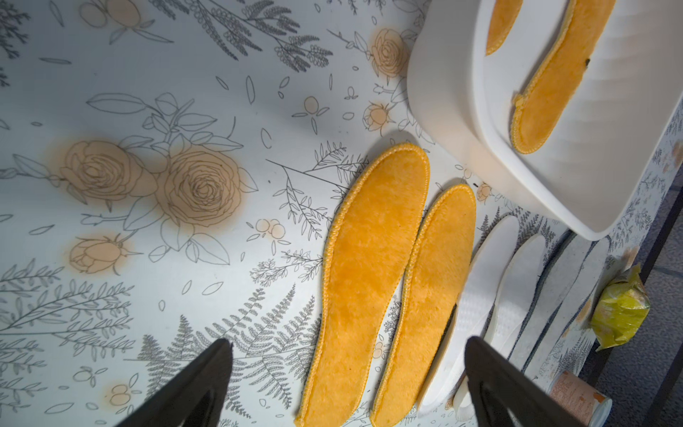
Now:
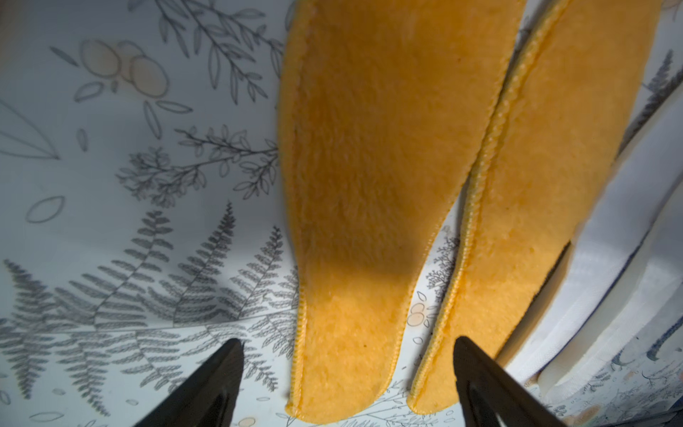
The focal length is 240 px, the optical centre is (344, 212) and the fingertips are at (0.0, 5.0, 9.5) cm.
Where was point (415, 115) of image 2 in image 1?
[382, 246]
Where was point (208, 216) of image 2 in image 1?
[283, 290]
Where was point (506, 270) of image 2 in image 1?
[425, 320]
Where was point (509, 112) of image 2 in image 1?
[421, 243]
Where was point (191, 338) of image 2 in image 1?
[252, 365]
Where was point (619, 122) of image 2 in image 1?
[468, 246]
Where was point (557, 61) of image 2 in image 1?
[438, 224]
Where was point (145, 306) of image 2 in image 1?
[235, 343]
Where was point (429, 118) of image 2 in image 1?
[388, 247]
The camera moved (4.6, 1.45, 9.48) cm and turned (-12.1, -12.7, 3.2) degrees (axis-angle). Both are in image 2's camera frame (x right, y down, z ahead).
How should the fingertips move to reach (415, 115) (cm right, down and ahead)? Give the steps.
Same point in image 1: (382, 246)
Lens distortion: small, but non-square pixels can throw off triangulation
Estimated depth ≈ 8.3 cm
Right of the camera ≈ 2.4 cm
Down from the camera ≈ -3.1 cm
Offset = (right, down, depth) - fingertips = (2.4, -3.1, 8.3) - (0.0, 5.0, 9.5) = (2.4, -8.1, -1.2) cm
Is that point where the fingertips would close? no
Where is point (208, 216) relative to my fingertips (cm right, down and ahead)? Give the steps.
Same point in image 1: (283, 290)
Lens distortion: small
With the camera's turn undone = (283, 290) rotated by (12.1, 12.7, -3.2) degrees = (342, 237)
Disparity in x = 342 - 208 = 134 px
Pixels from centre = 342 - 344 = -2 px
Depth = (focal length * move right - pixels from centre * move ahead) / disparity = (240 * 4.6 - (-2) * 9.48) / 134 = (1104 - (-18.96)) / 134 = 1122.96 / 134 = 8.4 cm
Right of the camera = (x - centre x) * depth / focal length = (208 - 344) * 8.4 / 240 = -4.8 cm
Down from the camera = (y - centre y) * depth / focal length = (216 - 212) * 8.4 / 240 = 0.1 cm
Offset = (right, down, depth) - fingertips = (-4.8, 0.1, 8.4) - (0.0, 5.0, 9.5) = (-4.8, -4.9, -1.1) cm
Is that point where the fingertips would close? no
